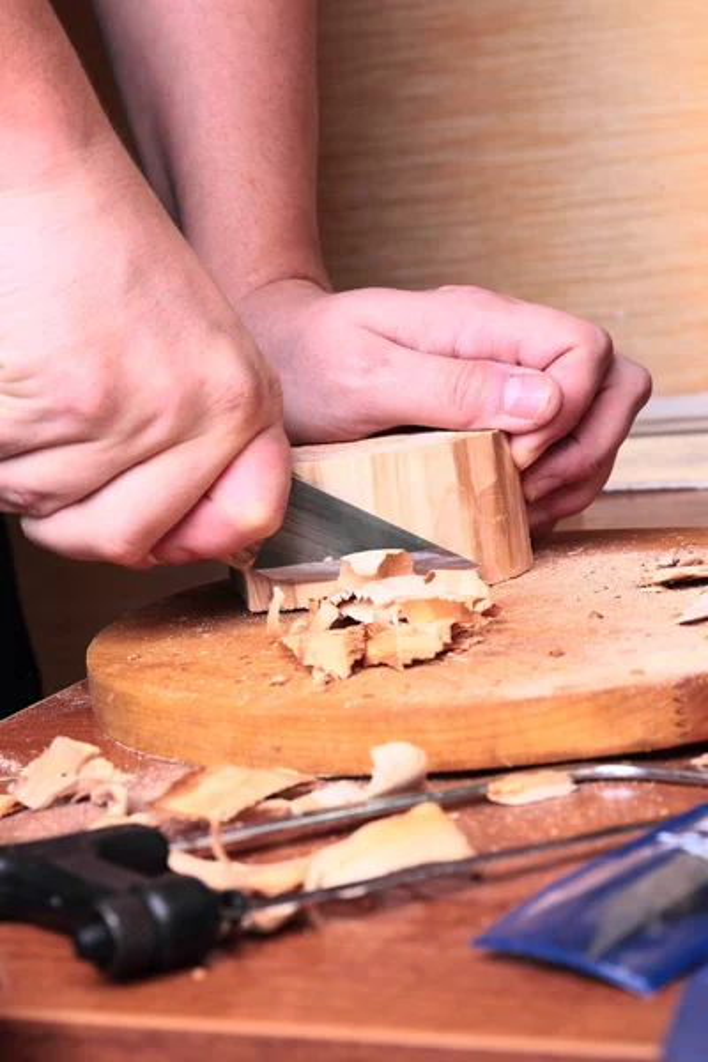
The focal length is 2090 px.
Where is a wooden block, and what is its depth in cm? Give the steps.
Location: (413, 500)
Edge pixels: (232, 574), (519, 482)
Span in pixels = sqrt((519 - 232)^2 + (574 - 482)^2) = 301 px
Real span: about 10.4 cm
Depth = focal length * real span / span in pixels = 2090 * 10.4 / 301 = 72.2 cm
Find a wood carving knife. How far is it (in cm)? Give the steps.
Location: (337, 537)
Edge pixels: (229, 556), (478, 565)
Span in pixels = sqrt((478 - 229)^2 + (565 - 556)^2) = 249 px
Real span: about 8.6 cm
Depth = focal length * real span / span in pixels = 2090 * 8.6 / 249 = 72.2 cm
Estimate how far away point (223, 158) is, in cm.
84.0
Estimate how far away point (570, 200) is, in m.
1.053
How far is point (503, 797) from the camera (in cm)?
55.6
